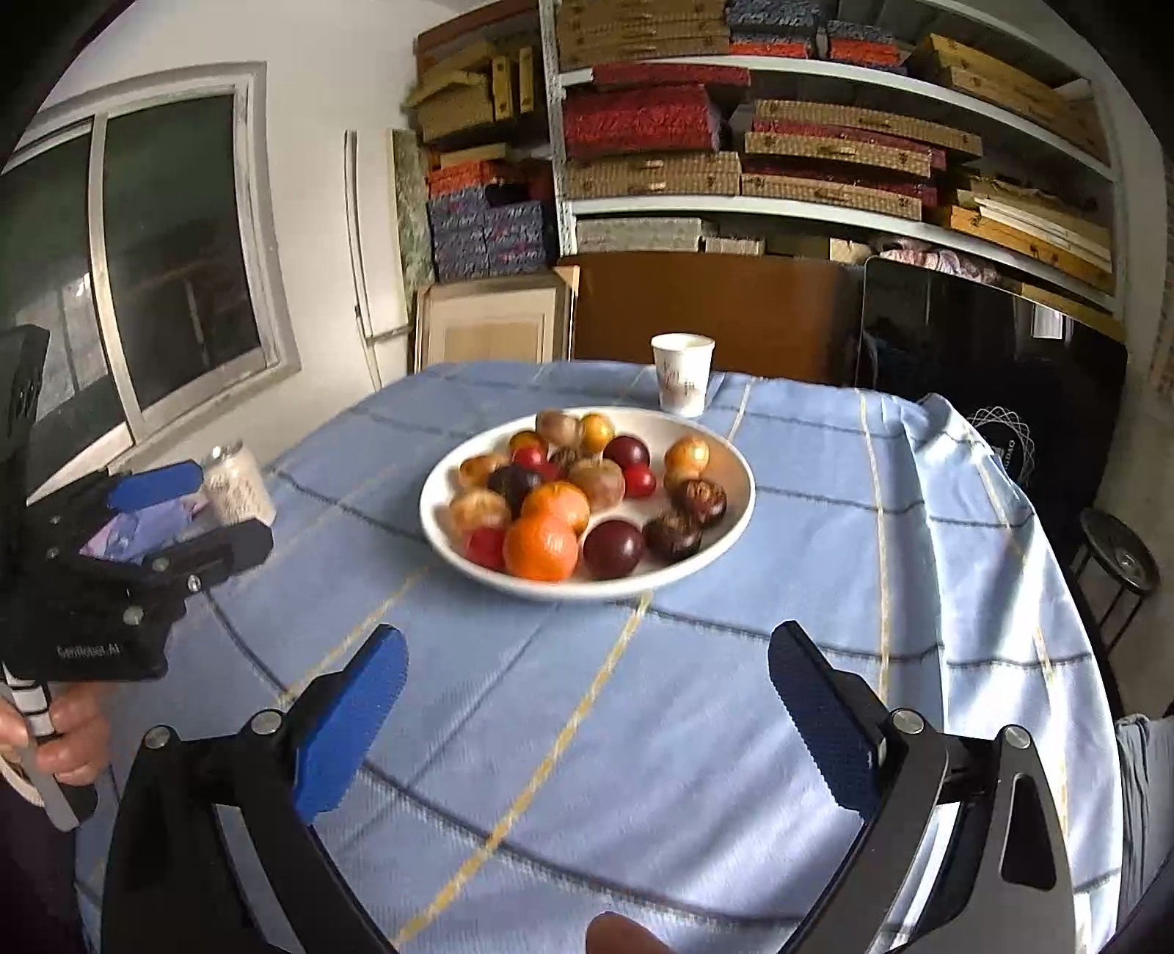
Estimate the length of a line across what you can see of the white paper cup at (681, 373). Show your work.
Physical size ~ 6.1 cm
Opposite edges: (656, 370), (708, 378)
Apparent size = sqrt((708 - 656)**2 + (378 - 370)**2) = 53 px
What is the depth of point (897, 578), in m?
0.266
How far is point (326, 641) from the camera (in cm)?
25.8
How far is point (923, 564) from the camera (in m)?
0.260
